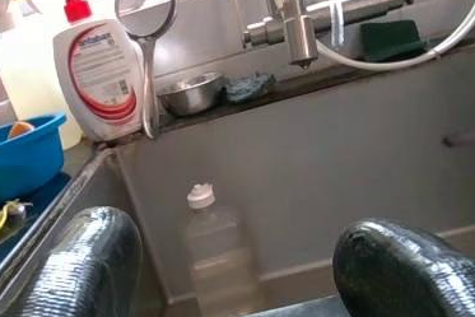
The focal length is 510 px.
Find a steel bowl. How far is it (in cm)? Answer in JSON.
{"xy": [190, 97], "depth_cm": 59.1}
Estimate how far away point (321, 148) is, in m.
0.604
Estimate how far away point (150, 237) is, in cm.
64.8
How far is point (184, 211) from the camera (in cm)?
57.5
